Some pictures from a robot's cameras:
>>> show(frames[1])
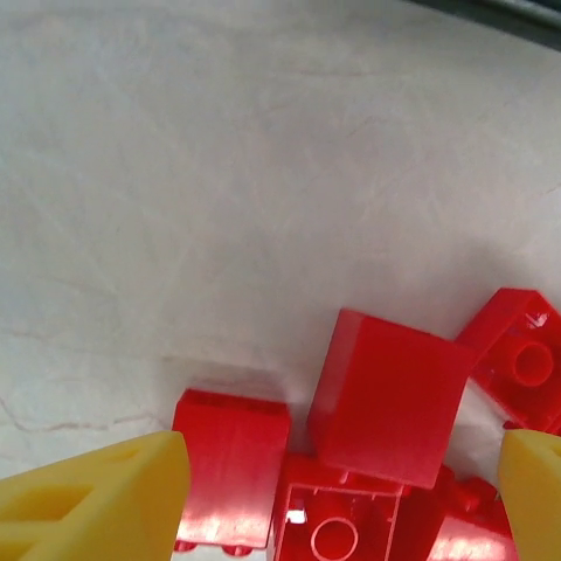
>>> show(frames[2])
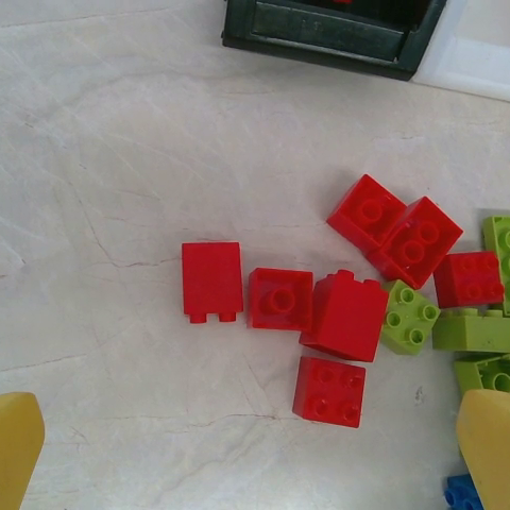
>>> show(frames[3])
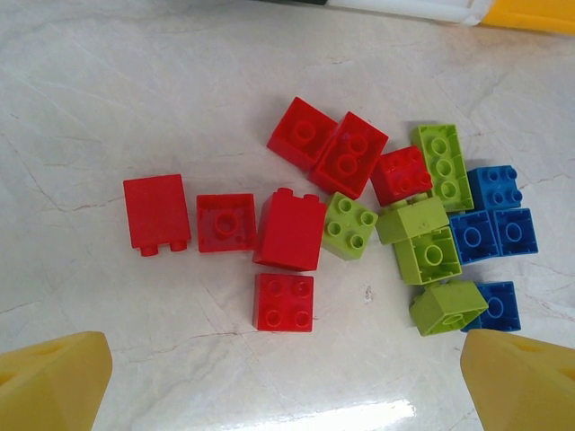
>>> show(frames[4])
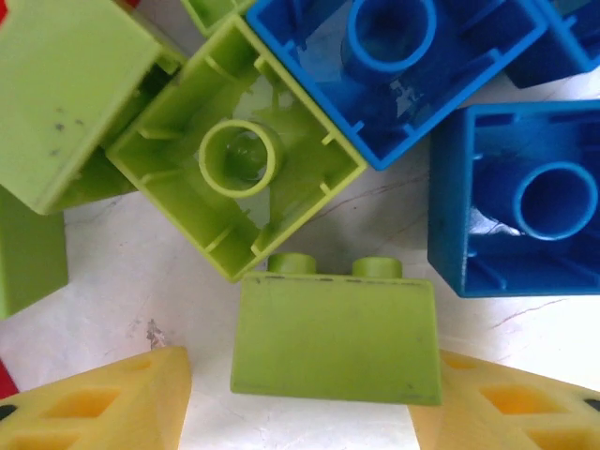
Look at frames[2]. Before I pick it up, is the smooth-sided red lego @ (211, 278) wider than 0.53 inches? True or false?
true
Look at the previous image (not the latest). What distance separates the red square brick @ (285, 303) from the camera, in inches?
The red square brick @ (285, 303) sits about 8 inches away.
